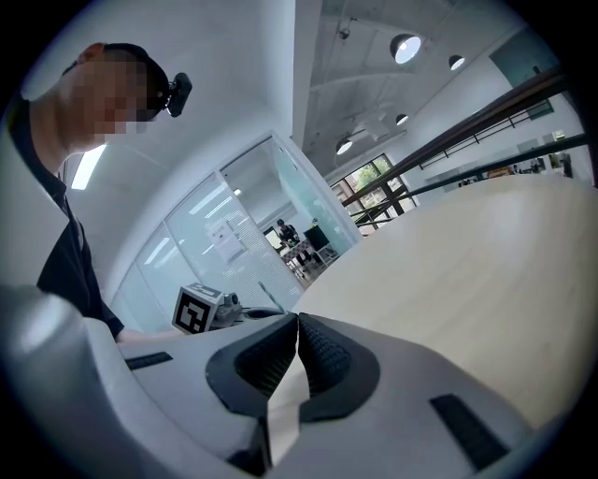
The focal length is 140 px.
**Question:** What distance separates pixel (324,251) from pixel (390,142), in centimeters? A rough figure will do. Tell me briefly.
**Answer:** From pixel (324,251) to pixel (390,142) it is 551 cm.

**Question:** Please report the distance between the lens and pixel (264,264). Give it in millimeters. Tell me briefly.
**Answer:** From the viewpoint of this photo, pixel (264,264) is 1745 mm away.

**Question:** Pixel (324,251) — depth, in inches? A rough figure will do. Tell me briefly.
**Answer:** Looking through the camera, pixel (324,251) is about 138 in away.

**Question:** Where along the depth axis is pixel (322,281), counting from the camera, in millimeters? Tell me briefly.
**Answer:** The depth of pixel (322,281) is 616 mm.

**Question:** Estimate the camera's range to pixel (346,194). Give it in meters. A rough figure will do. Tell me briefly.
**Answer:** Seen from the camera, pixel (346,194) lies at a depth of 5.16 m.

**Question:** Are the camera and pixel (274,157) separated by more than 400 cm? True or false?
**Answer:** False

